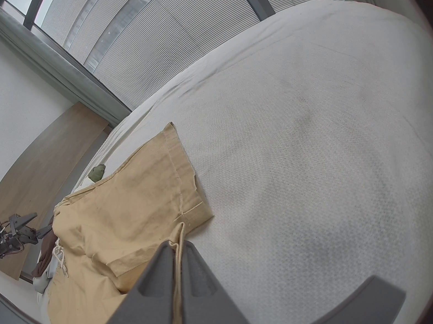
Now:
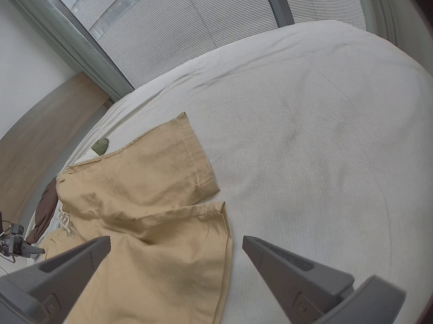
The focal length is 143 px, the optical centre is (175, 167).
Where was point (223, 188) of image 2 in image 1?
[219, 214]
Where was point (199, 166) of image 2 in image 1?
[183, 185]
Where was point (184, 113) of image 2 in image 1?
[170, 123]
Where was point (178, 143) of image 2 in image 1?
[162, 158]
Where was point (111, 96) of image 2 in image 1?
[111, 122]
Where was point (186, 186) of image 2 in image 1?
[169, 214]
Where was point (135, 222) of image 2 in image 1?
[108, 266]
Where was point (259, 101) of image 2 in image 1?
[253, 88]
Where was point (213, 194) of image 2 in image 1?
[204, 223]
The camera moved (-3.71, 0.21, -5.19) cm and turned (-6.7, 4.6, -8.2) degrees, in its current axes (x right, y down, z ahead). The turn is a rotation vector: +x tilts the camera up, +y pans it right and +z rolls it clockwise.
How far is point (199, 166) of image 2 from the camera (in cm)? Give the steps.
In image 1: (183, 185)
Lens distortion: small
Without the rotation = (183, 185) rotated by (6.7, -4.6, 8.2) degrees = (170, 168)
Shift in x = 170 - 199 = -29 px
Pixels from centre = 170 - 175 = -5 px
Depth = (focal length * move right - pixels from centre * move ahead) / shift = (143 * (-3.71) - (-5) * (-5.19)) / (-29) = (-530.53 - 25.95) / (-29) = -556.48 / (-29) = 19.2 cm
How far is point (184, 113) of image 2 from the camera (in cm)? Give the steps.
In image 1: (170, 123)
Lens distortion: small
Without the rotation = (170, 123) rotated by (6.7, -4.6, 8.2) degrees = (166, 103)
Shift in x = 166 - 184 = -18 px
Pixels from centre = 166 - 175 = -9 px
Depth = (focal length * move right - pixels from centre * move ahead) / shift = (143 * (-3.71) - (-9) * (-5.19)) / (-18) = (-530.53 - 46.71) / (-18) = -577.24 / (-18) = 32.1 cm
